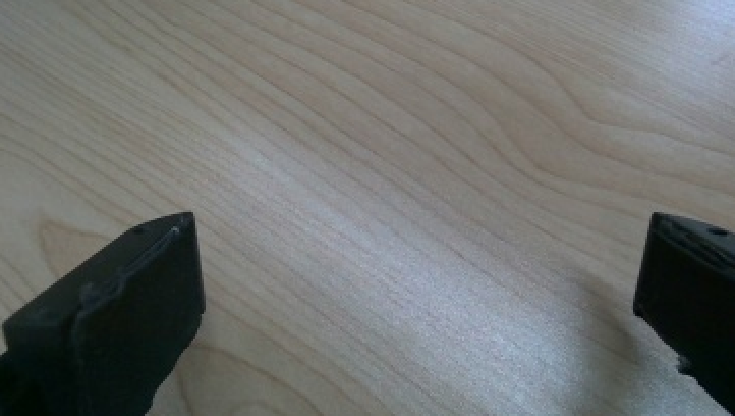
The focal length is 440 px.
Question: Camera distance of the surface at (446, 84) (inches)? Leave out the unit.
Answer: 5.5

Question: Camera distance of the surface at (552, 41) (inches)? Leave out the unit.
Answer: 5.7

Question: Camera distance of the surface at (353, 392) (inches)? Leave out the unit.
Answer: 3.9

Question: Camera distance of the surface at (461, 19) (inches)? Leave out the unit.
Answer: 6.1

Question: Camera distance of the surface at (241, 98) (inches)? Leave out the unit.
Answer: 5.6

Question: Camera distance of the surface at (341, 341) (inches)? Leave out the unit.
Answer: 4.1

